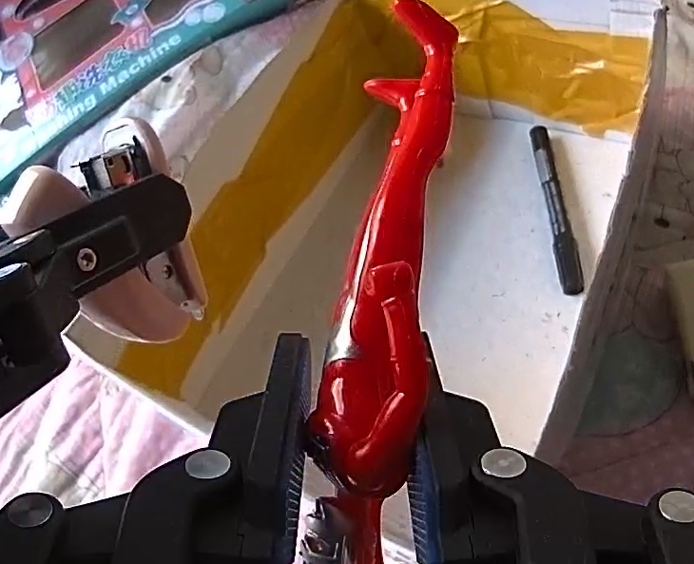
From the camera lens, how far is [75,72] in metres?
0.55

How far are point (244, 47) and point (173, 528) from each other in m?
0.55

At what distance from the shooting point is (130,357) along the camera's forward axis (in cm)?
31.3

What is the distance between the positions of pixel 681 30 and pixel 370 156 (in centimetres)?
29.7

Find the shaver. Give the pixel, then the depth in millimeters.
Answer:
(125, 310), 146 millimeters

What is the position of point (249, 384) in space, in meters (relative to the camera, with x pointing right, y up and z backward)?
(-0.062, -0.067, -0.370)

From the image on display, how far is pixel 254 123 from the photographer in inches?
13.87

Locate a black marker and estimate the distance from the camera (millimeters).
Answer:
(554,209), 351 millimeters

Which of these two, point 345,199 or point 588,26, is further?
point 345,199

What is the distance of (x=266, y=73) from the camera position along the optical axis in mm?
349

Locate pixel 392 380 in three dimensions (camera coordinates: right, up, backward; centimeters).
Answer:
(0.8, -1.7, -9.9)

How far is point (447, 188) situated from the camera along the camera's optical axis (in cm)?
40.2

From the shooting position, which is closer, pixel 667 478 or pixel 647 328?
pixel 667 478

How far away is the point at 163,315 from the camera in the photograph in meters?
0.15

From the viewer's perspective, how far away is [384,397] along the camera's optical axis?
0.321 feet

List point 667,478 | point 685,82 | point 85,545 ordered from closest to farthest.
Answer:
point 85,545 → point 667,478 → point 685,82

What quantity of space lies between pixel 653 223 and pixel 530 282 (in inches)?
3.60

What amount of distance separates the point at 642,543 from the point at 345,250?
0.34 m

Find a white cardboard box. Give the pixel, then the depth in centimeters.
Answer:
(624,178), 21.4 centimeters

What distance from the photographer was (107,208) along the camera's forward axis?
129 millimetres
